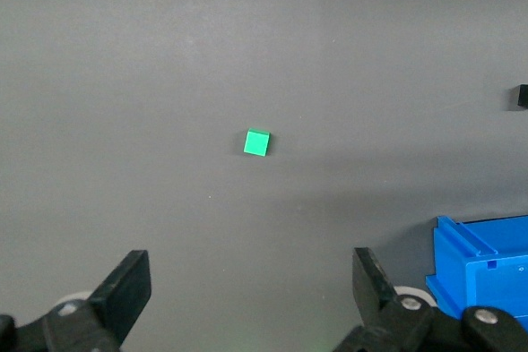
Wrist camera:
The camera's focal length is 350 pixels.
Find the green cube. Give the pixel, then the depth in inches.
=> 256,142, 23.1 inches
